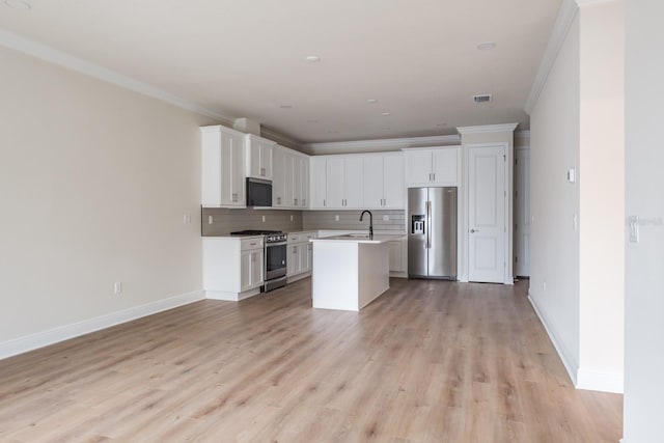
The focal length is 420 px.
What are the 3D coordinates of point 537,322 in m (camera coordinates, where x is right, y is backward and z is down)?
(2.30, -4.66, 1.13)

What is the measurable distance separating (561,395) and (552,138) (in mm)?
2392

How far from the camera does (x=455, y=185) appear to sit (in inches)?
294

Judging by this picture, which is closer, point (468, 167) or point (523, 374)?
point (523, 374)

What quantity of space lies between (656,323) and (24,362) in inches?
168

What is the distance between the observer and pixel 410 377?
3.11 m

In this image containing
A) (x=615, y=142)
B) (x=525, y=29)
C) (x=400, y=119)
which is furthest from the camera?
(x=400, y=119)

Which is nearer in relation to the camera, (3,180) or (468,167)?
(3,180)

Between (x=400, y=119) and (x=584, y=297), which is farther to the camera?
(x=400, y=119)

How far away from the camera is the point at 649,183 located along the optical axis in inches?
65.7

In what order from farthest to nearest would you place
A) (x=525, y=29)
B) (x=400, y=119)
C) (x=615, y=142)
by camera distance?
1. (x=400, y=119)
2. (x=525, y=29)
3. (x=615, y=142)

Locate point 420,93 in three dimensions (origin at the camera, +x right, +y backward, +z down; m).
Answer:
(1.14, -5.36, -1.64)

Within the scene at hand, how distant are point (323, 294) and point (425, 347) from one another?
6.13 ft

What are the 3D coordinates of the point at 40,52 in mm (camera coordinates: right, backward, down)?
(-2670, -3818, -1552)

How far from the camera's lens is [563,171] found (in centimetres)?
344

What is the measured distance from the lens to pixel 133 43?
3.77 metres

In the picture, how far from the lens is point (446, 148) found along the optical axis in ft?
24.8

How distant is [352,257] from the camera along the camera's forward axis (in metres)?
5.23

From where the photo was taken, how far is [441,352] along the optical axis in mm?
3666

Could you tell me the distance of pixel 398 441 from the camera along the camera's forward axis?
2227mm

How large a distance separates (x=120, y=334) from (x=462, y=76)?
4590 mm

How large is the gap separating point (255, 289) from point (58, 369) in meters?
3.22

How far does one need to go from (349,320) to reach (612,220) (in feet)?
9.32
